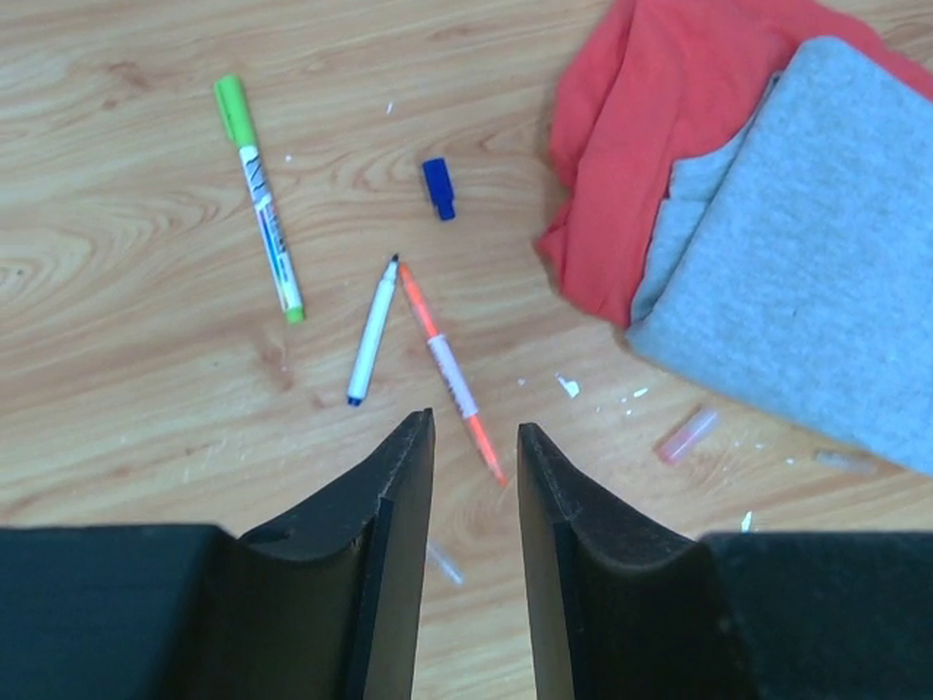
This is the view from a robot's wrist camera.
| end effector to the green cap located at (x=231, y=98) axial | 222 mm |
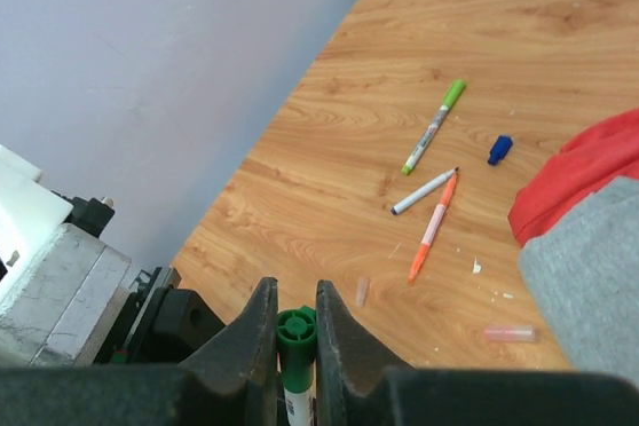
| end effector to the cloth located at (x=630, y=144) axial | 209 mm |
